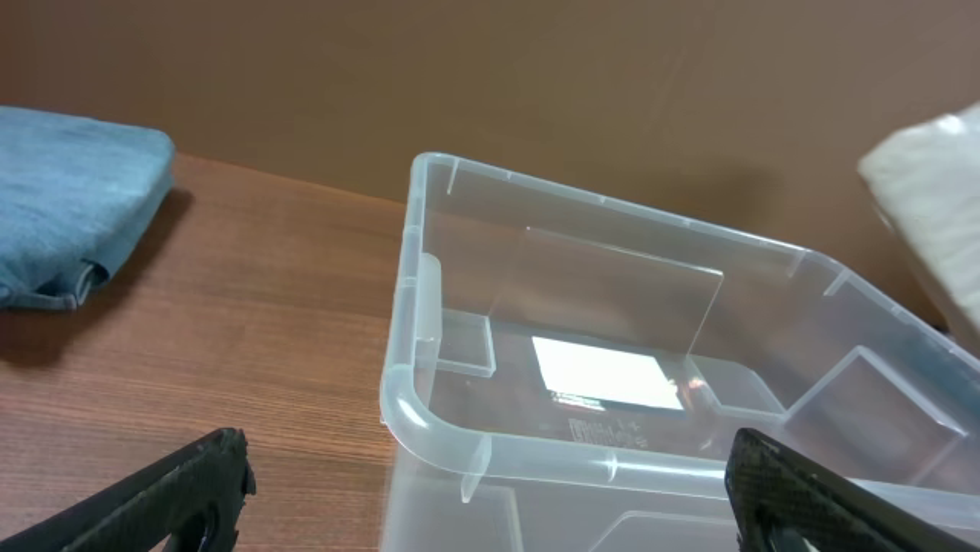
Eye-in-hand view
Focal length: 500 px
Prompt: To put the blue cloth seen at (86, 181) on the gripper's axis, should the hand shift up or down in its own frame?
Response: To aim directly at the blue cloth seen at (86, 181), the end effector must shift, in its own frame, down.

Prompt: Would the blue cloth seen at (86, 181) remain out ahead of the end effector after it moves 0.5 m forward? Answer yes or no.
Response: no

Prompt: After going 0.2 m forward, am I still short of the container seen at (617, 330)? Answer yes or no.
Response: yes

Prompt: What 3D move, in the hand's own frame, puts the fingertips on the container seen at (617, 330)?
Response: The fingertips will meet the container seen at (617, 330) after a gripper-frame move of 0.115 m right, 0.175 m down and 0.323 m forward.

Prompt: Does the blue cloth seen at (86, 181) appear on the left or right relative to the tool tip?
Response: Confirmed: left.

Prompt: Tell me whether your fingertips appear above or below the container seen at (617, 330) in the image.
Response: The fingertips appear below the container seen at (617, 330) in the image.

